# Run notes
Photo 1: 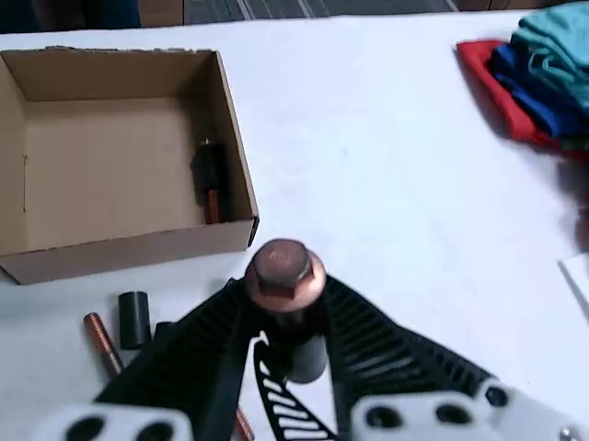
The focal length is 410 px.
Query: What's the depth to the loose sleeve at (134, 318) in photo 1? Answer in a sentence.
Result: It's roughly 10.2 in from the lens.
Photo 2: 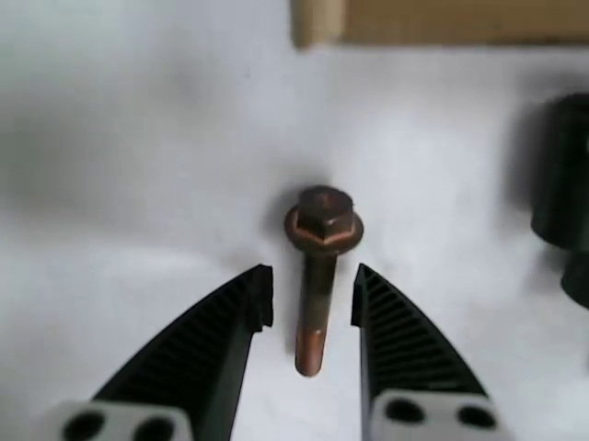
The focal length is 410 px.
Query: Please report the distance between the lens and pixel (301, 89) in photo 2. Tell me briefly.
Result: Approximately 3.9 in.
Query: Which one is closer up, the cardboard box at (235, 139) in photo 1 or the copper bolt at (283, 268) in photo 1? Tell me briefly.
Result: The copper bolt.
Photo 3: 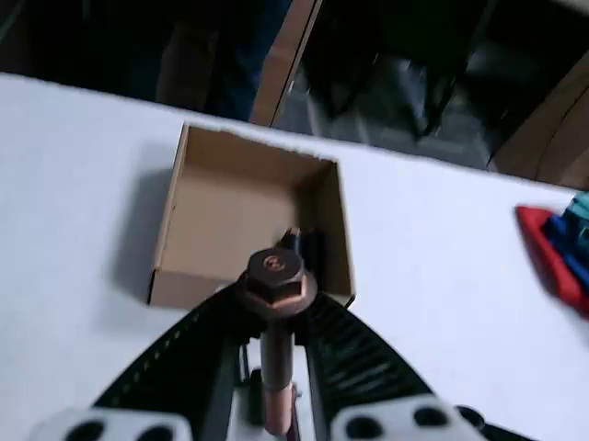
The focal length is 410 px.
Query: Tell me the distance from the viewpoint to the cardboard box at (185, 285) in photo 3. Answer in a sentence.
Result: I'd say 11.7 in.
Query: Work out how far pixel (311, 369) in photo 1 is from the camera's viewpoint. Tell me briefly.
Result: Somewhere near 5.6 in.
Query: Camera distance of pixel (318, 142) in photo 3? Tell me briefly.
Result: Depth: 19.9 in.
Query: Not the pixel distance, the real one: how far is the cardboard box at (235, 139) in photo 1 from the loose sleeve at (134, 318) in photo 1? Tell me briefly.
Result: Around 5.3 in, point to point.
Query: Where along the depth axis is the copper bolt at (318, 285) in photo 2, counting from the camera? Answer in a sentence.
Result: The depth is 4.8 in.
